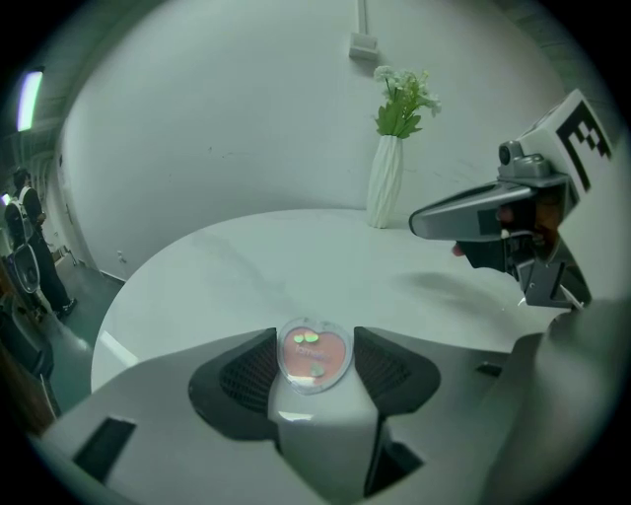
Q: So how far away from us is the compact at 314,354 in this picture?
a) 9.3 cm b) 17.4 cm
A: a
Q: So how far away from us is point 442,232 in this picture?
a) 6.3 cm b) 10.2 cm
A: b
Q: So how far away from us is point 220,140 in this picture?
a) 26.3 cm b) 40.9 cm c) 16.9 cm
A: b
